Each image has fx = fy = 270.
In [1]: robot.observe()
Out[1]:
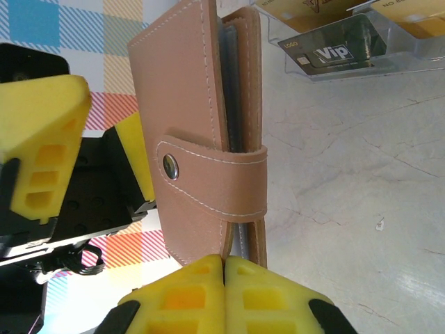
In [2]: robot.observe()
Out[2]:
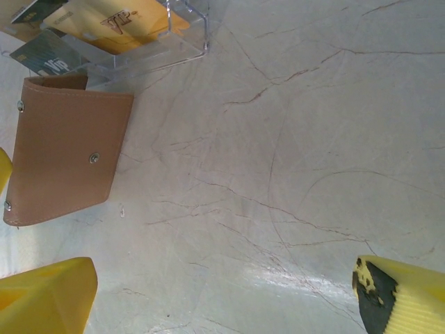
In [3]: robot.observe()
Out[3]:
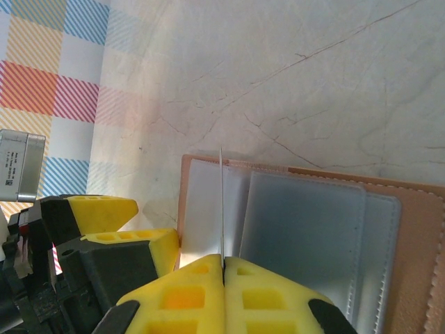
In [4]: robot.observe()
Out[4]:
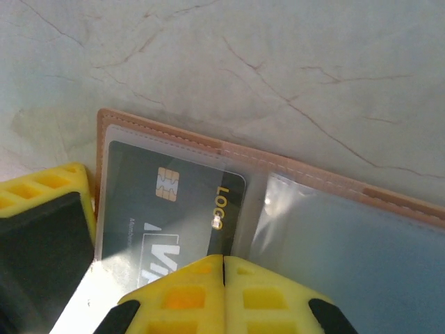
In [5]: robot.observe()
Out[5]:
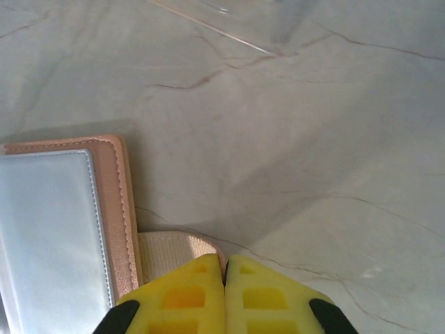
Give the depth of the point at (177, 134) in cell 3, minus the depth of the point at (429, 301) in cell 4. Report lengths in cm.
15.4 cm
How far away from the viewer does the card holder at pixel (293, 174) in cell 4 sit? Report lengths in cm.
8.4 cm
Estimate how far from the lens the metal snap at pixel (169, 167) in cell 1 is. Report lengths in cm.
9.9 cm
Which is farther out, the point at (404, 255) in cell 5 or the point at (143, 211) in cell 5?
the point at (143, 211) in cell 5
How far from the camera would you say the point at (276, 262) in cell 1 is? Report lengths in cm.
32.6 cm
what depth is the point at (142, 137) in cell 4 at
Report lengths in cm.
10.6 cm
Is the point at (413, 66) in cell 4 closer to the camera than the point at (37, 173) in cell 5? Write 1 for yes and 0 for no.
1
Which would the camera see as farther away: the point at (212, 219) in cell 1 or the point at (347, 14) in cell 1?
the point at (347, 14) in cell 1
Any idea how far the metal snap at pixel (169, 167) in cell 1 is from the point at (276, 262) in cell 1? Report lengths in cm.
26.8 cm
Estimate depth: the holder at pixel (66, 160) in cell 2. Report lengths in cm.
19.5 cm
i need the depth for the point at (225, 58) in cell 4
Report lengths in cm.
9.0 cm
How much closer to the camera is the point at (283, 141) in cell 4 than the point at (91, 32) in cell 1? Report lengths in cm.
51.9 cm
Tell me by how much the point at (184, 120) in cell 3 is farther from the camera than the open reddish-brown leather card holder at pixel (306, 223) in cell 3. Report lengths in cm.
10.8 cm
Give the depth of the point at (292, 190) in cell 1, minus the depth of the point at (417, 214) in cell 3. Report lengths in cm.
21.8 cm
